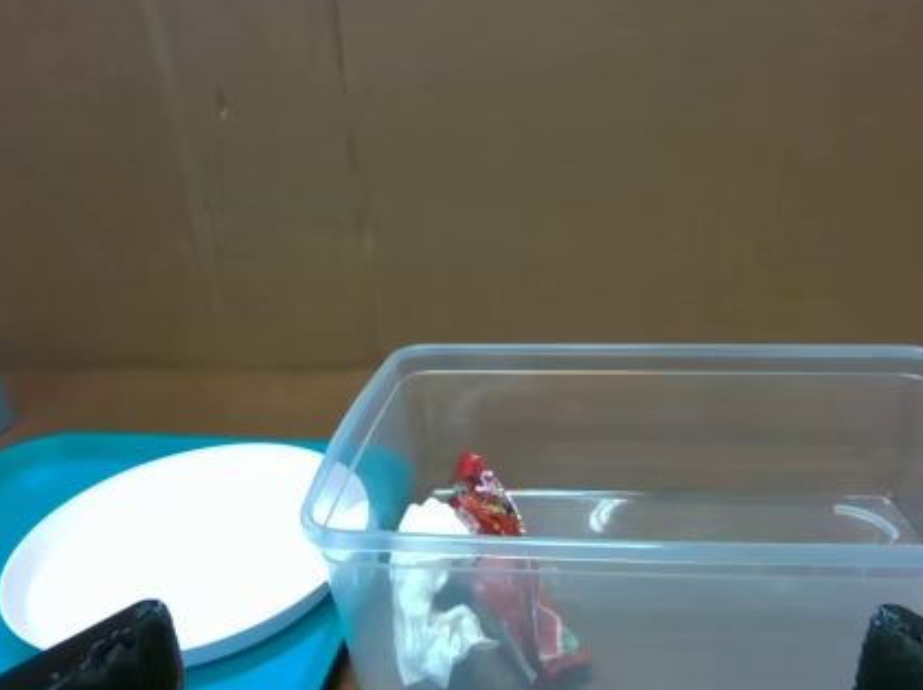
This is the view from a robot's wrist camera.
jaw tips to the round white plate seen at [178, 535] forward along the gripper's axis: 263 mm.
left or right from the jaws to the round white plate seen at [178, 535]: Left.
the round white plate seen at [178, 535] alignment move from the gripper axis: 197 mm to the left, then 181 mm down.
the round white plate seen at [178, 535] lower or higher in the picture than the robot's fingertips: Higher.
